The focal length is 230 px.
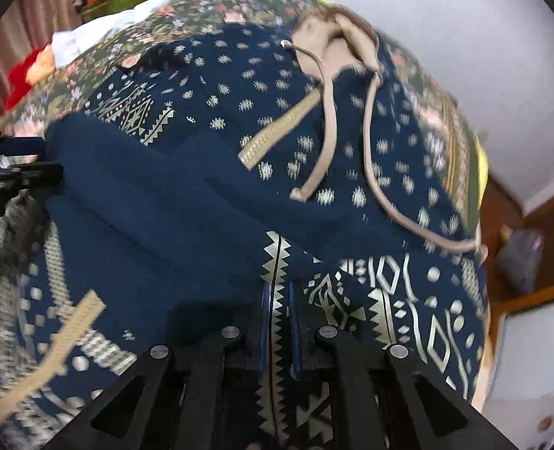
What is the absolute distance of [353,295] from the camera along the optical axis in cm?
10.2

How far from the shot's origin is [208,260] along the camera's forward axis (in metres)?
0.111

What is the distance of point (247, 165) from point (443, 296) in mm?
153

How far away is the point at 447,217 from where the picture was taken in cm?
14.9

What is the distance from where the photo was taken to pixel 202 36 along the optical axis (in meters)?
0.170

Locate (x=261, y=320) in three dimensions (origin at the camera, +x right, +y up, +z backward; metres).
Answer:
(-0.006, -0.036, -0.082)

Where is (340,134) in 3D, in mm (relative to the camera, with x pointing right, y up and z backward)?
(45, 64, -151)

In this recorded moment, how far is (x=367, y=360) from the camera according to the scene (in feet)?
0.201

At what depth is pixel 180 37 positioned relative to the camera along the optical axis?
0.599ft

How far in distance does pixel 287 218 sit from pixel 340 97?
0.100 meters

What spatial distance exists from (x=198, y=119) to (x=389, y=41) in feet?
1.554

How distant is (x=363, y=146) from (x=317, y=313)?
0.401 feet

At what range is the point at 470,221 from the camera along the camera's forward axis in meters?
0.193

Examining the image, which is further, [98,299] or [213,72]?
[213,72]

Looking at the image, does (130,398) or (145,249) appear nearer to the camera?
(130,398)

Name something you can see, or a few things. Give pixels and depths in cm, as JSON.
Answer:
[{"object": "hoodie", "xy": [143, 197], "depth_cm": 11.4}]

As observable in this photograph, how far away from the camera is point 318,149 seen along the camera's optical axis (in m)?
0.156

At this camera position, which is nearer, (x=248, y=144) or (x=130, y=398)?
(x=130, y=398)
